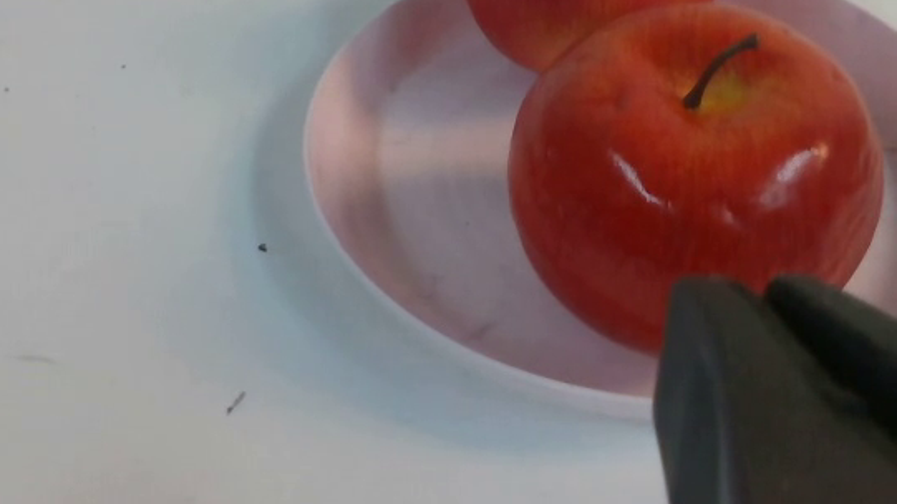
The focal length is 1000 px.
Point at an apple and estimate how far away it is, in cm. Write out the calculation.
Pixel: (695, 140)
Edge pixels: (518, 226), (865, 104)
Apparent size = sqrt((865 - 518)^2 + (226 - 104)^2) = 368 px
True size: about 7.8 cm
Distance from the camera = focal length * true size / apparent size = 1000 * 7.8 / 368 = 21.2 cm
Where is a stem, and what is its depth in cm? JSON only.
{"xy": [751, 42], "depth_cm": 21.9}
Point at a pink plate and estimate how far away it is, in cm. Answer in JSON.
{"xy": [416, 100], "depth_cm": 32.8}
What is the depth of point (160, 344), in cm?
26.9
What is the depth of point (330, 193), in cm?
29.8
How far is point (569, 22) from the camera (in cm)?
28.5
